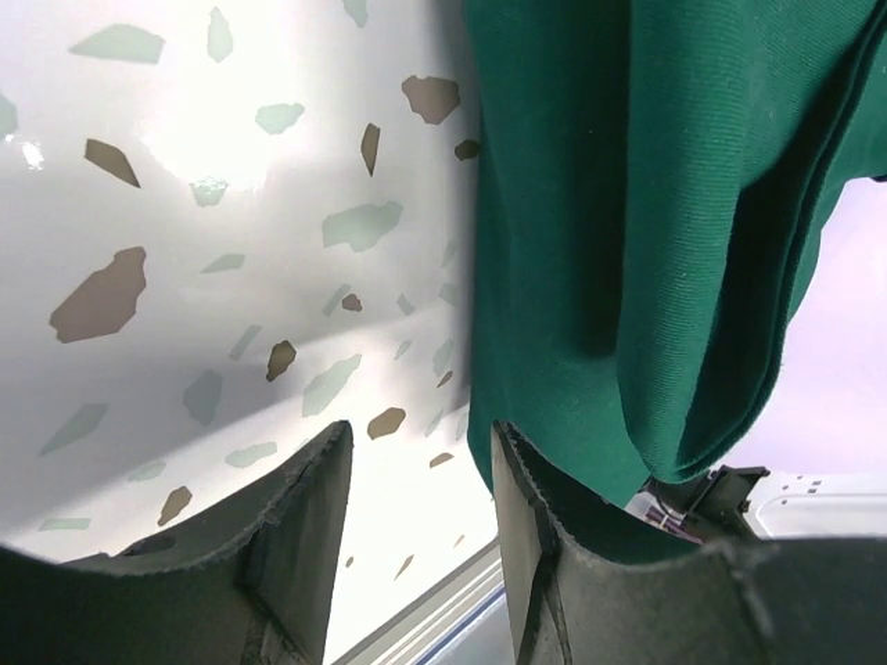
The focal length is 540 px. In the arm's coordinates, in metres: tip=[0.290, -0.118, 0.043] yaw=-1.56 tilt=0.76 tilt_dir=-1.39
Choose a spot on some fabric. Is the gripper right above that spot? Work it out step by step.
Fabric: pixel (675, 144)
Spot straight below the gripper: (347, 361)
Offset right in the image ~ 0.026 m
Offset up in the image ~ 0.082 m
Image right, in the arm's axes = (cos(yaw), sin(yaw)) = (cos(-1.56), sin(-1.56)) = (0.011, -1.000)
Image up, in the arm's axes = (-sin(yaw), cos(yaw)) = (1.000, 0.011)
Move = offset right * image right + offset up * image up = 0.026 * (0.011, -1.000) + 0.082 * (1.000, 0.011) = (0.082, -0.025) m
Goal = tip + move = (0.290, -0.118) + (0.082, -0.025) = (0.372, -0.143) m
Length of the move = sqrt(0.082**2 + (-0.025)**2) = 0.086 m
Lined up (within 0.02 m)? 0.086 >= 0.02, so no
